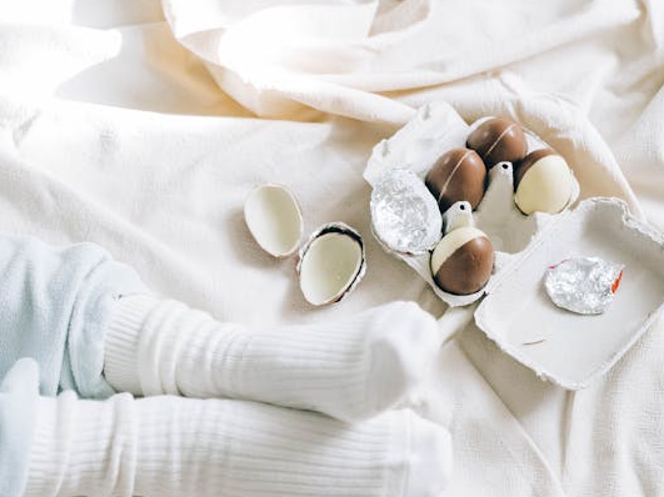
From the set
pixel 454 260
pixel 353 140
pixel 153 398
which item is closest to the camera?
pixel 153 398

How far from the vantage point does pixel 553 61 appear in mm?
890

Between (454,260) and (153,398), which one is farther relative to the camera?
(454,260)

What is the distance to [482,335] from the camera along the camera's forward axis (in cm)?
75

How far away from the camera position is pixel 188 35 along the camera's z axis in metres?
0.81

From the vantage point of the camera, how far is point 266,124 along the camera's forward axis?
2.67ft

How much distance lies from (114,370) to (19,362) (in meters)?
0.07

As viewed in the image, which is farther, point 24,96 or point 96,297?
point 24,96

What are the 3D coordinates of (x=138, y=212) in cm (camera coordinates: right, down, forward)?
(-18, -3, 76)

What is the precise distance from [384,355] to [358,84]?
37 cm

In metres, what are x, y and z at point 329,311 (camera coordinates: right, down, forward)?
(0.00, 0.06, 0.74)

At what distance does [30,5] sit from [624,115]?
627 millimetres

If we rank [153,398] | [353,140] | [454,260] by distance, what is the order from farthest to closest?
[353,140] > [454,260] > [153,398]

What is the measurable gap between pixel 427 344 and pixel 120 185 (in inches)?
14.2

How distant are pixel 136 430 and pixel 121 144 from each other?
314 mm

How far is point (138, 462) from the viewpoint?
1.88 ft

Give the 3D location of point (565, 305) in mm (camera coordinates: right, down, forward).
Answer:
(208, 51, 750)

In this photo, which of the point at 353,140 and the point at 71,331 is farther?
the point at 353,140

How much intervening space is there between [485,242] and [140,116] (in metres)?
0.35

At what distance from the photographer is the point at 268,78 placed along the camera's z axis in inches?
31.6

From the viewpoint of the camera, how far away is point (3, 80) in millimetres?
791

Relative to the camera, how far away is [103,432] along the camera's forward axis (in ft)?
1.85

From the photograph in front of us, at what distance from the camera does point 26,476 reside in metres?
0.54
